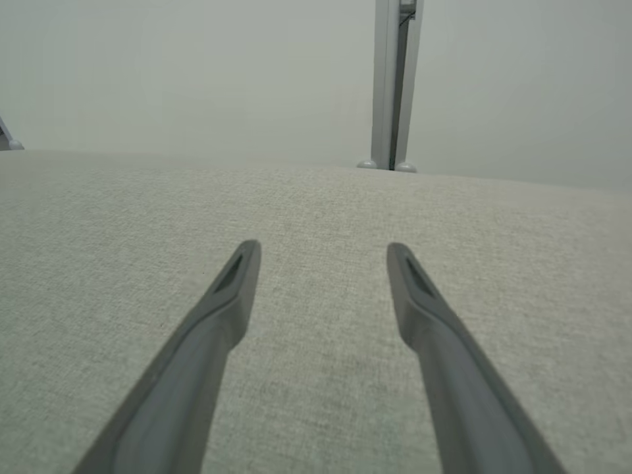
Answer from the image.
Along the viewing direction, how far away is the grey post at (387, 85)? 51.9 cm, roughly.
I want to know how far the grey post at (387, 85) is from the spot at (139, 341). Just about 51.1 cm.
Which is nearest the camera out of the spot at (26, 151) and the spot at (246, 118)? Going with the spot at (26, 151).
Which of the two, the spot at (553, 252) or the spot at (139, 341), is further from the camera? The spot at (553, 252), it's more distant.
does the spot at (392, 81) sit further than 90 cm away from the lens no
